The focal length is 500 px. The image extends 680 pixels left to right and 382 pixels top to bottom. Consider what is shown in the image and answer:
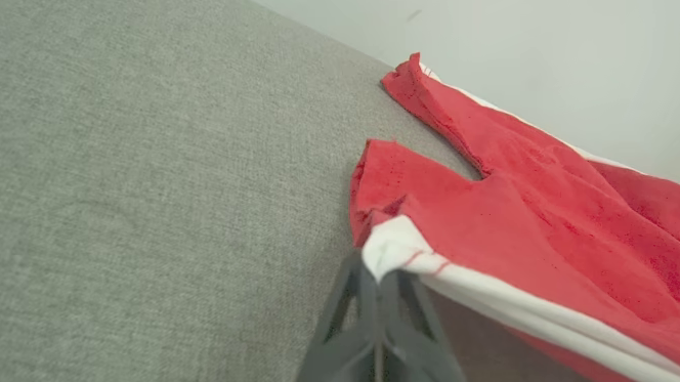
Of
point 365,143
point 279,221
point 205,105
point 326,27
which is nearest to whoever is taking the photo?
point 279,221

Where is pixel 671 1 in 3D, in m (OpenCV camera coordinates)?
(0.376, -0.216, 0.572)

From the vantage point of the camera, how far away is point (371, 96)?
0.32 metres

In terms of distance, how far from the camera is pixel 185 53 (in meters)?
0.25

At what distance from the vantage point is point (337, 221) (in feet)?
0.68

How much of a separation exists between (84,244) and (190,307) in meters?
0.04

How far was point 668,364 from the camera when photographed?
5.75 inches

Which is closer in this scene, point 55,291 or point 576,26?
point 55,291

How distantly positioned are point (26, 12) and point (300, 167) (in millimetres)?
128

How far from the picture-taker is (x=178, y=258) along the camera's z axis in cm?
15.8

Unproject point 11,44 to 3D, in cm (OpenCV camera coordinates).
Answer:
(-12.3, -5.5, 19.4)

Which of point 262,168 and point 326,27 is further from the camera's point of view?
point 326,27

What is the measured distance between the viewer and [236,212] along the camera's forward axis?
0.18m

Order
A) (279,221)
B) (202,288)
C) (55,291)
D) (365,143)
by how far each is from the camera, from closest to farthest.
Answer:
(55,291) < (202,288) < (279,221) < (365,143)

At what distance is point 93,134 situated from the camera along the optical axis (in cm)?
17.9

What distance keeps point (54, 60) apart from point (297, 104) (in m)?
0.11

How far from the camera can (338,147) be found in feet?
0.81

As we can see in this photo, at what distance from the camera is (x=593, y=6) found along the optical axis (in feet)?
1.87

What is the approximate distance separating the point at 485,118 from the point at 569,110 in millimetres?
360

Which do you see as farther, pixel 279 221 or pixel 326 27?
pixel 326 27

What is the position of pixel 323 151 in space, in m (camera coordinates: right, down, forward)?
(-0.008, -0.019, 0.239)

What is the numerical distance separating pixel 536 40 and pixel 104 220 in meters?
0.56

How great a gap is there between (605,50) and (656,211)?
1.071 feet
